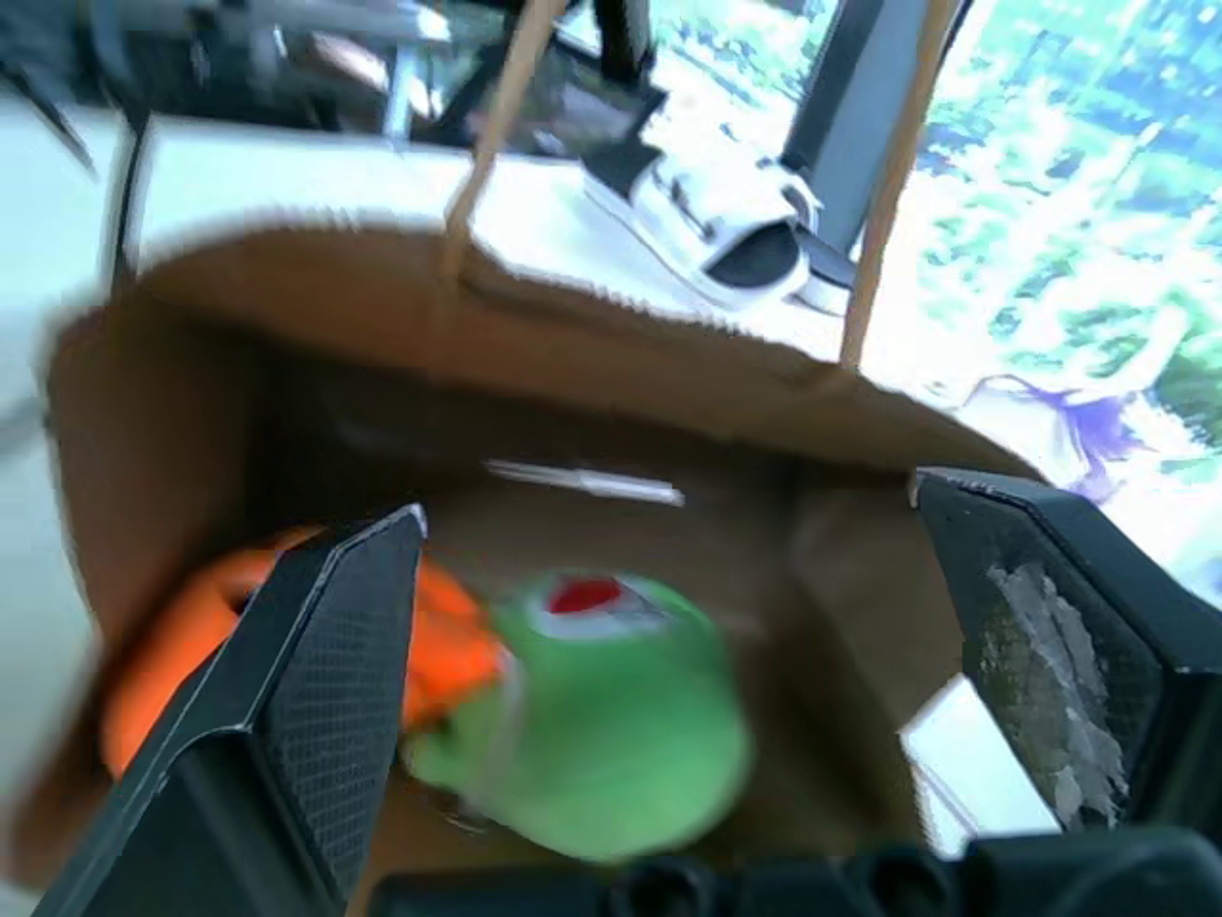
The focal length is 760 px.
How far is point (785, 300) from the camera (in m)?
0.644
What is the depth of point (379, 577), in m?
0.090
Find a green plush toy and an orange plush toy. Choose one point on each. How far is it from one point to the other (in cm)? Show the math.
Green plush toy: pixel (587, 736), depth ≈ 18.5 cm
Orange plush toy: pixel (455, 654), depth ≈ 18.8 cm
Gap in the image plane ≈ 3.8 cm
Depth gap = 18.8 − 18.5 = 0.3 cm
Total distance = √(gap in the image plane² + depth gap²) = √(3.8² + 0.3²) = 3.8 cm
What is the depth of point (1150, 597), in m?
0.065
